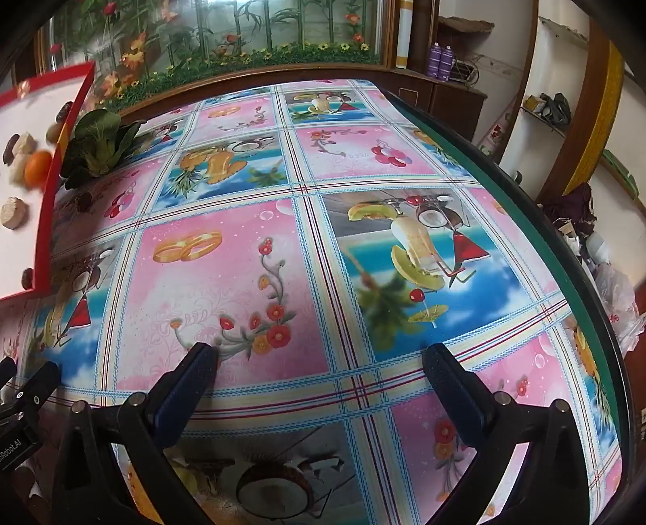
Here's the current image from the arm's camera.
distance from camera to the spot at 221,260:
14.6 cm.
camera depth of the spot at 217,234:
15.9 cm.
measured depth of the spot at 414,247:
15.3 cm.
